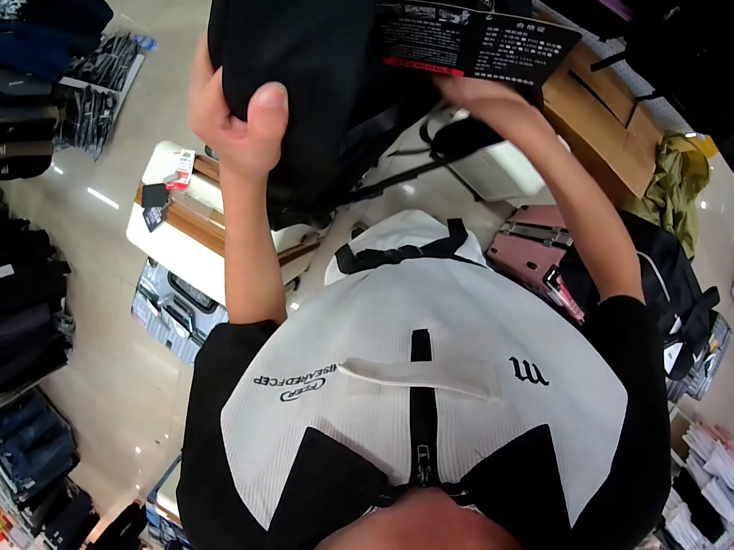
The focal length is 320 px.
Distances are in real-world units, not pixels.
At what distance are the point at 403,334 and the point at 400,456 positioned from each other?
0.394 feet

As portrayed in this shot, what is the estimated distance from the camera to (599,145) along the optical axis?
80.0 centimetres

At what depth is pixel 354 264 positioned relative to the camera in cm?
43.2

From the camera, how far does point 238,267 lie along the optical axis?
29.9 cm

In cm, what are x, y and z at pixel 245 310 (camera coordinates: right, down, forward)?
(-13.6, 3.9, 33.7)

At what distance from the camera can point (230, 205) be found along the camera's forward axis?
248mm

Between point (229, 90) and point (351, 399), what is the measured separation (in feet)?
0.679

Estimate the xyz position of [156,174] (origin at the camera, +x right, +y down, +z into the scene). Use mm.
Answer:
(-568, -284, 705)

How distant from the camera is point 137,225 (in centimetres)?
75.6

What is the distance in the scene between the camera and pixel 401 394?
0.663 feet

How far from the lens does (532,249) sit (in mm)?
990

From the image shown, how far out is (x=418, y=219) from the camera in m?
0.626

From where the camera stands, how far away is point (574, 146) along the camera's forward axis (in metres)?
0.852

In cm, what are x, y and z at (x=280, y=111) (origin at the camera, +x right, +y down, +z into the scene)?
(-4.4, -8.6, 14.7)
